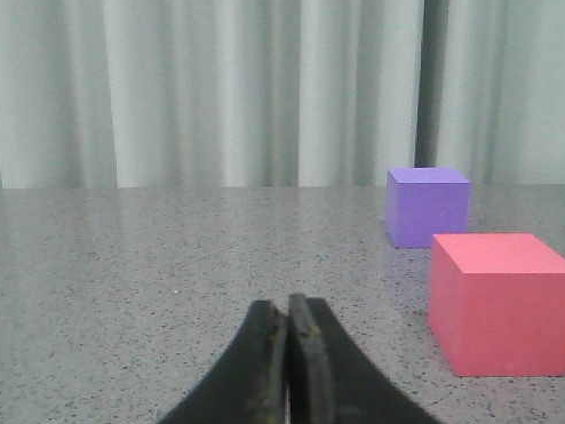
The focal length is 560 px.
What depth does the camera see pixel (8, 105) at in inches? A rough figure will do. Digits only.
=> 27
Of pixel (544, 343) and pixel (192, 53), is the latter farther from the camera?
=> Yes
How much farther away does pixel (451, 262) sit than pixel (392, 401) in inches? A rough figure will do. Digits only.
=> 9
Estimate the distance between the camera and pixel (45, 309). (in inches) A rough figure will do. Digits only.
=> 15
How far away does pixel (423, 81) sit from the point where this was shot in inches? A rough figure will do. Digits only.
=> 28
